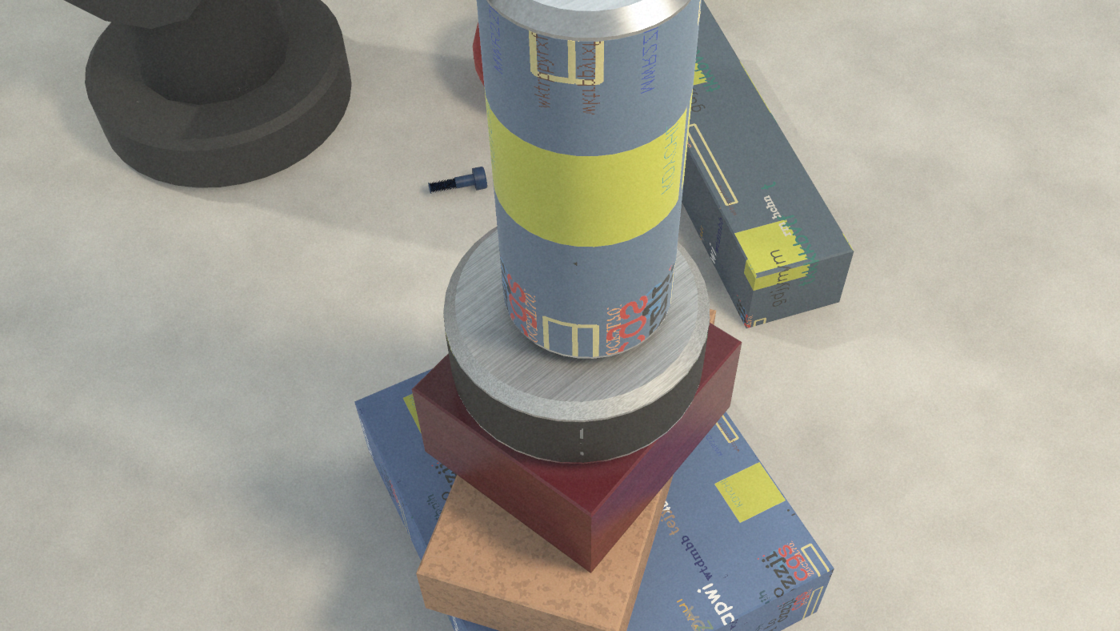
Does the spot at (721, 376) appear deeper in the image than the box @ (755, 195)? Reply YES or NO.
NO
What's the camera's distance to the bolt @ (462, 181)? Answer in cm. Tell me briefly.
Roughly 61.1 centimeters from the viewpoint.
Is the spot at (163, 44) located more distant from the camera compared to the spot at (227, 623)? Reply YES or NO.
YES
